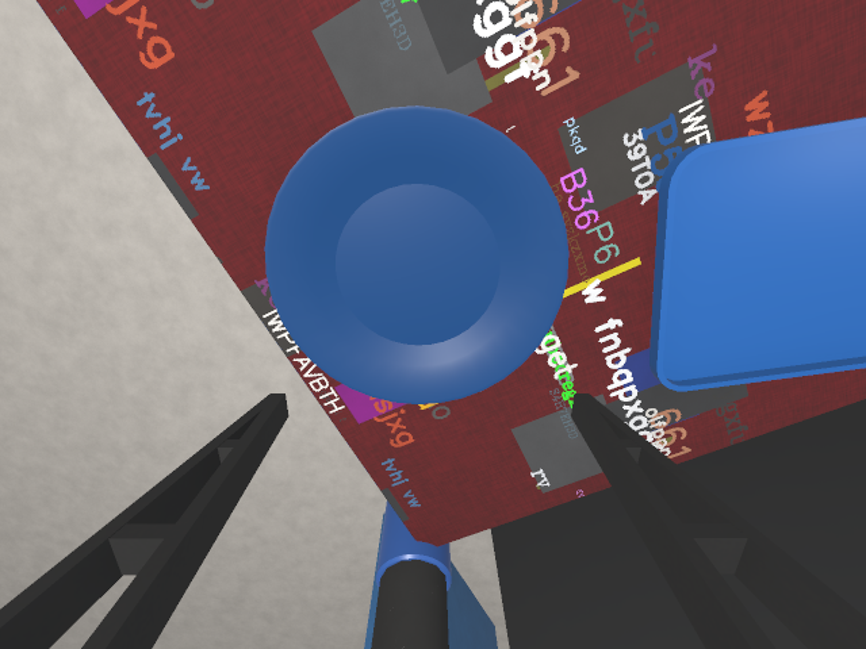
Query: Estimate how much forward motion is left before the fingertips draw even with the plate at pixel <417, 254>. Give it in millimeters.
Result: about 244 mm
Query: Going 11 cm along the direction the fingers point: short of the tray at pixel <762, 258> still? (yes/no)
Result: yes
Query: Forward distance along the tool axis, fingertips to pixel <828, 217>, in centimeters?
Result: about 24.2 cm
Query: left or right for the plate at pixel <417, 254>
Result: left
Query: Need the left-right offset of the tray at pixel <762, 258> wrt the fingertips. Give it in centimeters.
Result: right: 28.4 cm
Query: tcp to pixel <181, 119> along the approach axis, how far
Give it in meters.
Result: about 0.246 m
